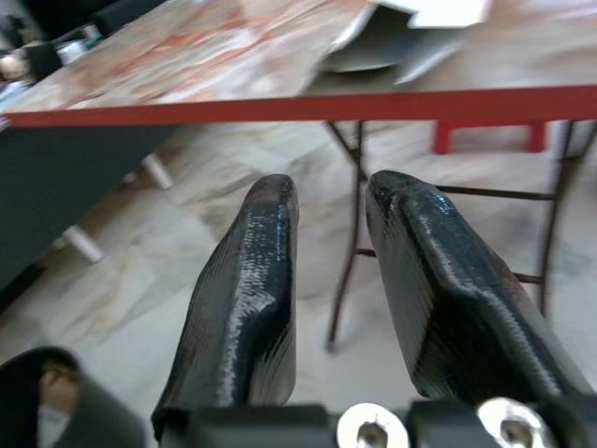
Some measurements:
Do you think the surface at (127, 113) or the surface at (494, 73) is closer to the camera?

surface at (494, 73)

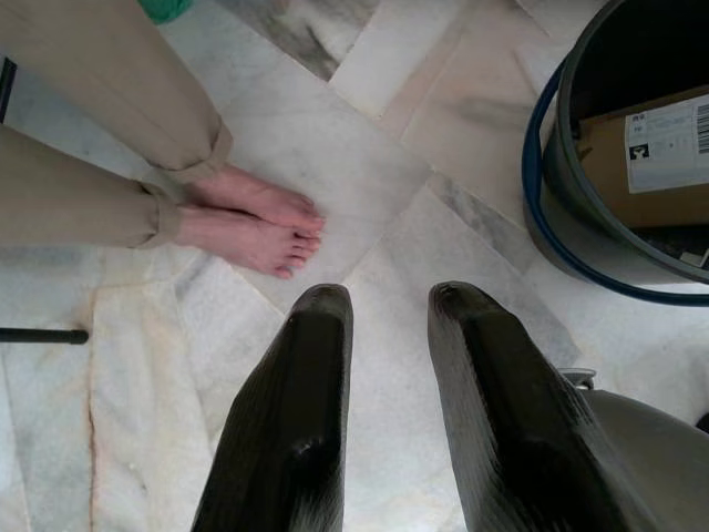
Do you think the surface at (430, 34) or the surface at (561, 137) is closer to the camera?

surface at (561, 137)

